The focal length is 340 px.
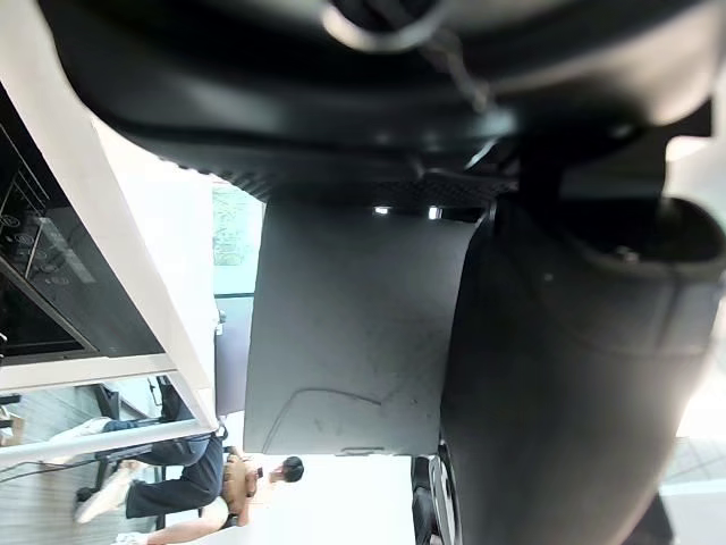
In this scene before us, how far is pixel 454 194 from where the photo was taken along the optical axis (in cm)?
6.6

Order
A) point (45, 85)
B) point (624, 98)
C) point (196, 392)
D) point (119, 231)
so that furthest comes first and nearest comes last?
point (196, 392)
point (119, 231)
point (45, 85)
point (624, 98)

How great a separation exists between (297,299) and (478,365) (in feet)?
0.139

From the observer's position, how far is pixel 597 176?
1.83 inches

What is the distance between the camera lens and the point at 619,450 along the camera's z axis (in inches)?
1.93

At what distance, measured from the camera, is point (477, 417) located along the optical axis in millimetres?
63

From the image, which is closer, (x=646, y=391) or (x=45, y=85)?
(x=646, y=391)

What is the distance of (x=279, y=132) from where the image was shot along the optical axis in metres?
0.050

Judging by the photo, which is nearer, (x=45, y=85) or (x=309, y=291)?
(x=309, y=291)

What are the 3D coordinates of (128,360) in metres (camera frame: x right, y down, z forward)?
(-0.465, 0.131, 0.633)

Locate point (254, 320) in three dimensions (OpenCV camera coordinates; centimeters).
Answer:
(-2.9, 0.7, 7.9)

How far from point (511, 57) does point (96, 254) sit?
47.1 cm

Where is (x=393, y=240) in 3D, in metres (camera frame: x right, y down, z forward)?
(0.003, -0.012, 0.080)

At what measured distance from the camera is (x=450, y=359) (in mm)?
71

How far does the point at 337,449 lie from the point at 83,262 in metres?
0.451

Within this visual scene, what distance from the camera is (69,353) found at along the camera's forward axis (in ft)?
1.881

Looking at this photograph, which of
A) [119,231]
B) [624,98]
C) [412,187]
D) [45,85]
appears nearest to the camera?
[624,98]

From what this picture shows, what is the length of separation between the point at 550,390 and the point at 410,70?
0.048 meters

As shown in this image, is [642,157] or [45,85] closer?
[642,157]

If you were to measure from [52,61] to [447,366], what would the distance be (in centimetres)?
27.9

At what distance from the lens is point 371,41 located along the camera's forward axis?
0.134 ft

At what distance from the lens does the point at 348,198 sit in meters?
0.075

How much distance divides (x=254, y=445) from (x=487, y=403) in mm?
56
